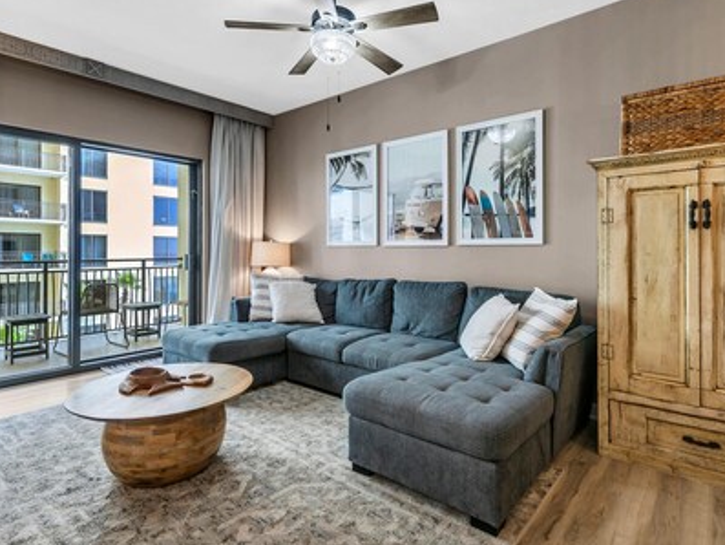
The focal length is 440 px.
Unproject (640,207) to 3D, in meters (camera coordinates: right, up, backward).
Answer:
(1.46, 0.34, -2.32)

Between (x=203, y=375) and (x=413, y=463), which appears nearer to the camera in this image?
(x=413, y=463)

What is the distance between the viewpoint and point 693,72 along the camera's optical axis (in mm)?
2614

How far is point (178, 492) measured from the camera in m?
2.03

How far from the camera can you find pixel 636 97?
241cm

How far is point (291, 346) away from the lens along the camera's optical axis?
3.65 meters

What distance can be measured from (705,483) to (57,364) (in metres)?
5.06

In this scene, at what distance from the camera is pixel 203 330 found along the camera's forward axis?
12.2ft

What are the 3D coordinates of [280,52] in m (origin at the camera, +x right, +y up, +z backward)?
(-0.66, 1.76, -3.56)

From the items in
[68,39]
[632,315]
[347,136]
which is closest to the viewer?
[632,315]

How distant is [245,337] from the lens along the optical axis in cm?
346

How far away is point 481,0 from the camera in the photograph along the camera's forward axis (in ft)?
9.30

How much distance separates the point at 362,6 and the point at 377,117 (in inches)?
53.1

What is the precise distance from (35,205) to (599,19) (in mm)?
5483

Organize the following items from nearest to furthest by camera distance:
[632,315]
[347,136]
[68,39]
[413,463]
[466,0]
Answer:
1. [413,463]
2. [632,315]
3. [466,0]
4. [68,39]
5. [347,136]

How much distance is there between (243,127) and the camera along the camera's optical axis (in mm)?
5099

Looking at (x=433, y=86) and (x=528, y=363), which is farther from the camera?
(x=433, y=86)

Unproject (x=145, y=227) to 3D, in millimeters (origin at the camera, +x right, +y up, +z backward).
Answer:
(-2792, 573, -5685)

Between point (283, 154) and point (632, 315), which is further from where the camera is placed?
point (283, 154)

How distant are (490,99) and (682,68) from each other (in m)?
1.23

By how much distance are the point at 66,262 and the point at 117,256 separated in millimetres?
892

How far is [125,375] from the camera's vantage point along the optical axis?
2.35 meters

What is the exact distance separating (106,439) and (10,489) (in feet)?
1.75
